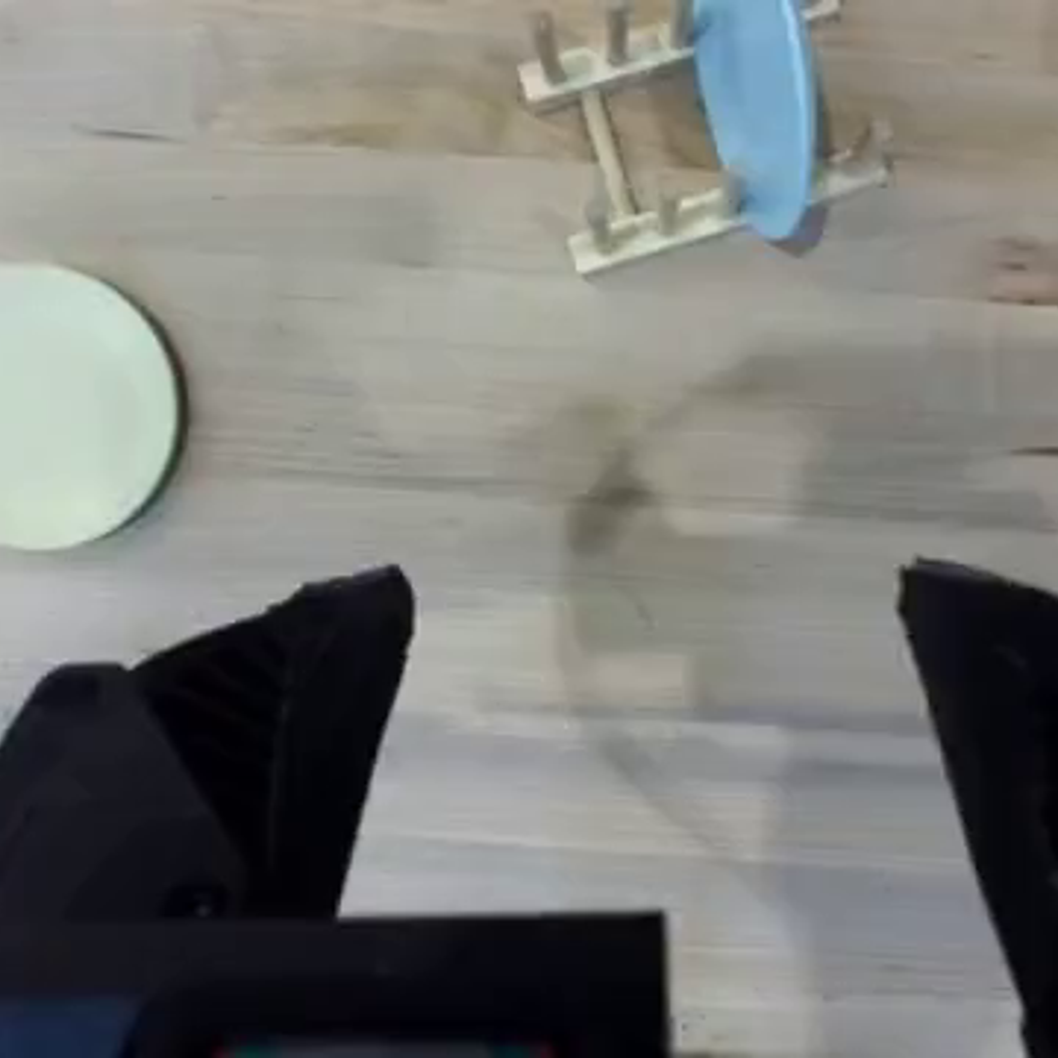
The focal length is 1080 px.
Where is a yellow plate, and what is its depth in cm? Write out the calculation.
Position in the image: (36, 407)
Opposite edges: (39, 263), (39, 551)
Size in pixels = 551 - 263 = 288 px
True size ~ 11.8 cm
Distance from the camera = focal length * true size / size in pixels = 1080 * 11.8 / 288 = 44.2 cm
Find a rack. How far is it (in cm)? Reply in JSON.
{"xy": [695, 221], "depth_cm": 41.7}
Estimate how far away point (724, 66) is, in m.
0.392
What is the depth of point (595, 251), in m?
0.419
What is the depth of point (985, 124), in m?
0.430
